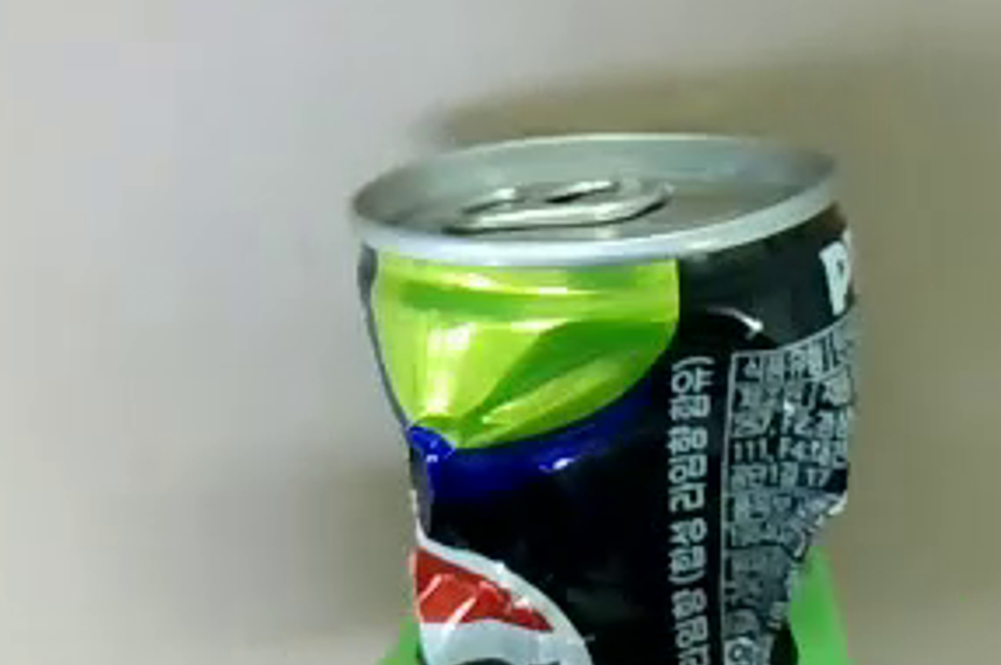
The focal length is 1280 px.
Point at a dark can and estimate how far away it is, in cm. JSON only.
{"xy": [610, 320], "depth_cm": 10.7}
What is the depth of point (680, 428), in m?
0.111
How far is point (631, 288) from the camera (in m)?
0.107
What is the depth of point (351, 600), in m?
0.158
